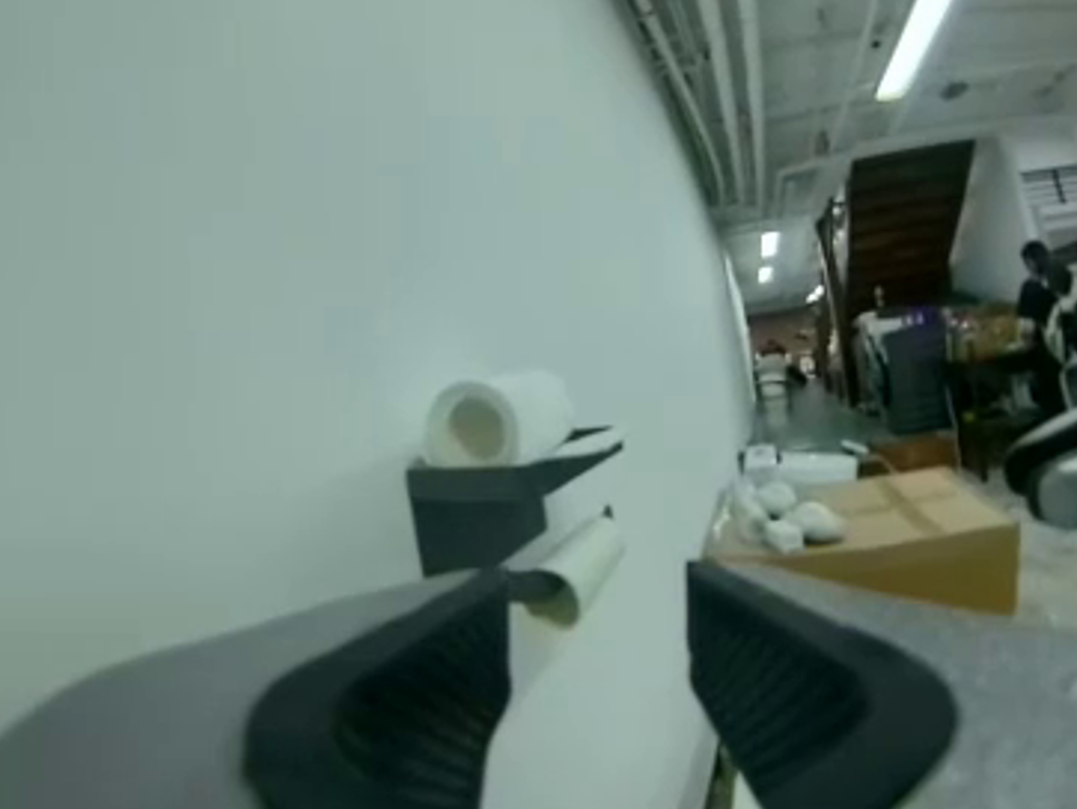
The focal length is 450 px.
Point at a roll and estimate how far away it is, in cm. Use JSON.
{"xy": [504, 420], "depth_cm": 24.9}
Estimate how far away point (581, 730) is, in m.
0.375
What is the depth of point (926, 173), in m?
3.131
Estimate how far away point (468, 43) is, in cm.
39.4
